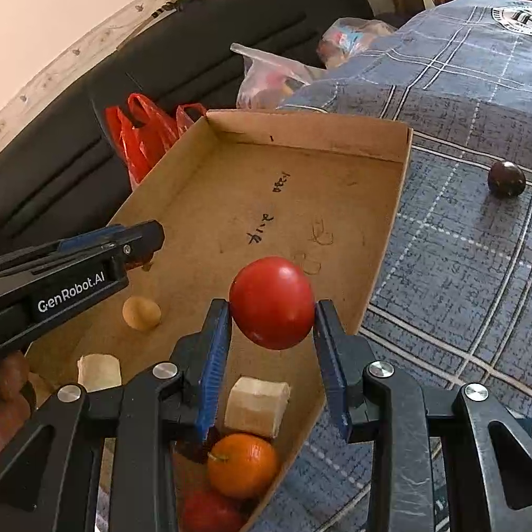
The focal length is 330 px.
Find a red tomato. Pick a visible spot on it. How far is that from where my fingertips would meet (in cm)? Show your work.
Where the fingertips would meet: pixel (272, 314), depth ≈ 12.9 cm
Red tomato: pixel (271, 299), depth ≈ 10.5 cm
Ahead = object depth - fingertip depth = 10.5 - 12.9 = -2.4 cm
Right of the fingertips ≈ 0.0 cm
Down from the fingertips ≈ -1.2 cm
Straight-line distance = √(ahead² + right² + down²) = √((-2.4)² + 0.0² + (-1.2)²) = 2.7 cm
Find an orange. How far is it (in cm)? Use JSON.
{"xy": [241, 466], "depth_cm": 11.7}
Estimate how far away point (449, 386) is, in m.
0.133
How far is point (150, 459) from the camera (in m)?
0.048
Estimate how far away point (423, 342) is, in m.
0.156
